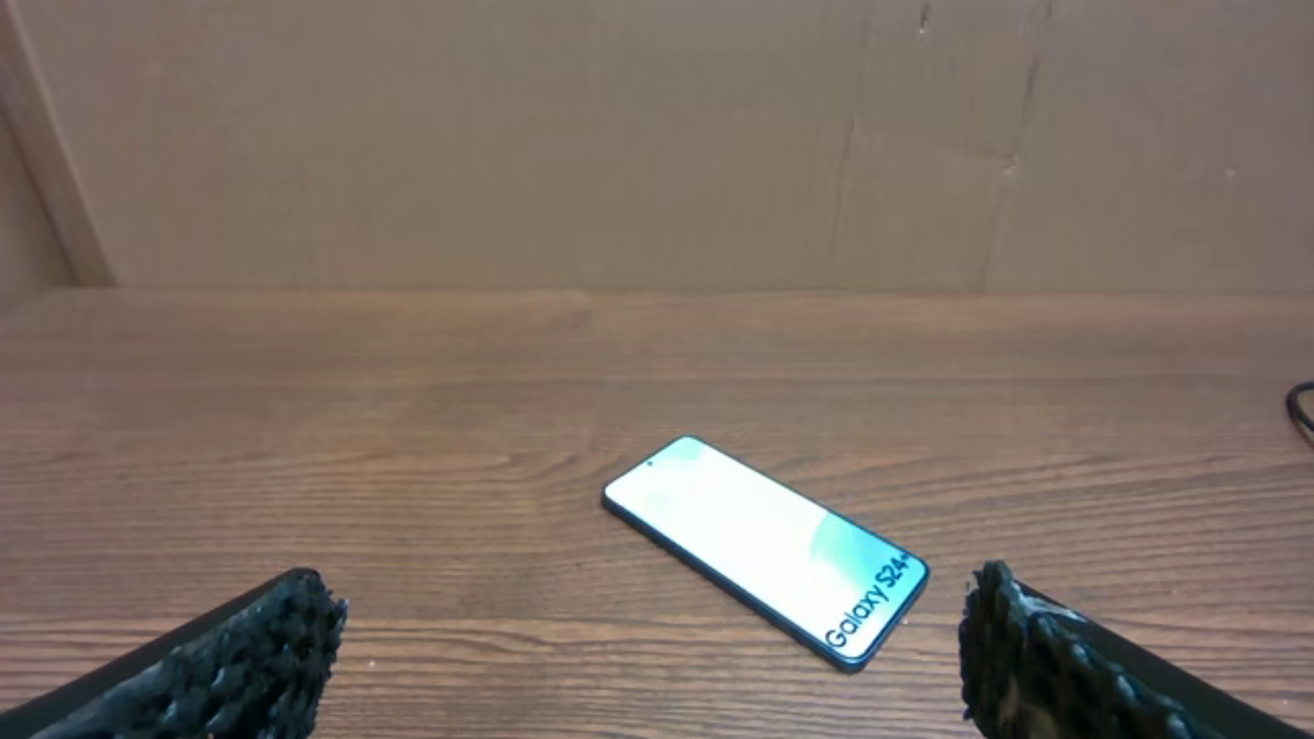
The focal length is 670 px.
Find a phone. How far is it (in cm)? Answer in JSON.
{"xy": [832, 584], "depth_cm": 31.1}
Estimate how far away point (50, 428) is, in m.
0.434
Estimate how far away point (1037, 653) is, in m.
0.080
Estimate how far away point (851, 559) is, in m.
0.323
